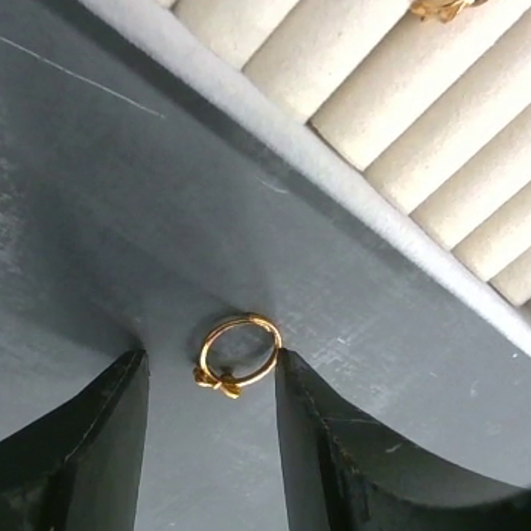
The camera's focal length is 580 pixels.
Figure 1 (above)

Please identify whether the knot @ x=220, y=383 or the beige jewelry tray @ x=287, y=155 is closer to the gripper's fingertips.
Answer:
knot
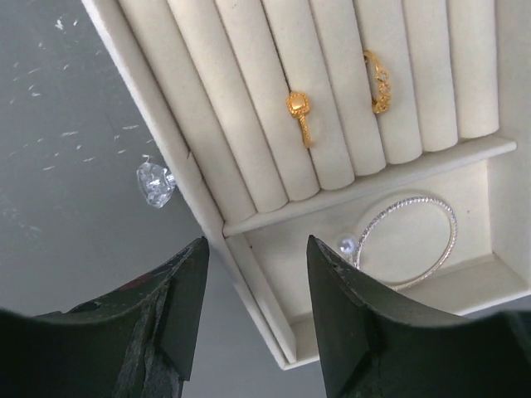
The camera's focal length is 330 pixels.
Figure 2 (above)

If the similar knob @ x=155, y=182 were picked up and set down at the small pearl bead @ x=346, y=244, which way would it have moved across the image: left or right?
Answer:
right
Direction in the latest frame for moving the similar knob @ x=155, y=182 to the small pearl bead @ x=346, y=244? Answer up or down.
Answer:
down
